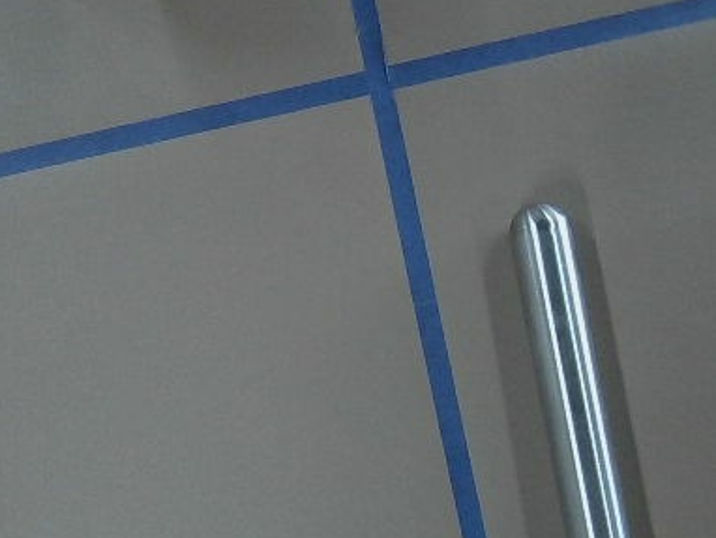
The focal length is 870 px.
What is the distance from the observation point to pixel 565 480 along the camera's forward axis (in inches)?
13.51

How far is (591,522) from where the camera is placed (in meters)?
0.34

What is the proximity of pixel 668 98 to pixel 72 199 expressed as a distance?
247 millimetres

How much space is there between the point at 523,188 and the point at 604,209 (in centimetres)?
3.4

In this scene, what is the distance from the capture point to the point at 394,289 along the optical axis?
36.0 centimetres

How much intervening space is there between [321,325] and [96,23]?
0.507 feet

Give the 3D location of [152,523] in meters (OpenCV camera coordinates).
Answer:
(-0.087, 0.107, 0.359)

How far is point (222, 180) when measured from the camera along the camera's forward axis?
1.194 feet

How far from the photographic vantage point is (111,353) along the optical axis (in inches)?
14.28

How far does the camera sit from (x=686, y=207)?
358mm

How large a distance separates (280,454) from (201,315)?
0.218 feet

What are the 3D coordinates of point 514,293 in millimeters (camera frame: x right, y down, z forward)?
(64, 10, 358)

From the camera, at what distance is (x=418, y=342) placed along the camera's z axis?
35.9 centimetres

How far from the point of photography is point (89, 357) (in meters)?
0.36

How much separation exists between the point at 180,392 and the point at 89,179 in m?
0.10

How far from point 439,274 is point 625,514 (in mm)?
122

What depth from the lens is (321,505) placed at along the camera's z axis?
35.7 cm

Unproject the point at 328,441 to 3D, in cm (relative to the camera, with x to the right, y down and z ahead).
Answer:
(-1.2, 7.2, 35.8)
